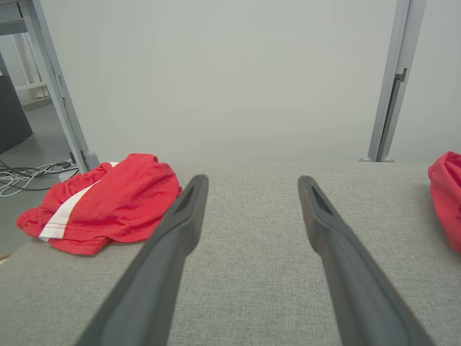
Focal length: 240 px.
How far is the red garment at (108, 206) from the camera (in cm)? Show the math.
True size: about 20.4 cm
Edge pixels: (25, 232), (179, 184)
Size in the image = sqrt((179 - 25)^2 + (232 - 184)^2) = 161 px
Distance = focal length * true size / size in the image = 240 * 20.4 / 161 = 30.4 cm
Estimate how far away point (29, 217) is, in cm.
29.8
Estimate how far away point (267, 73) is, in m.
0.652
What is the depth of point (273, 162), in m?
0.455
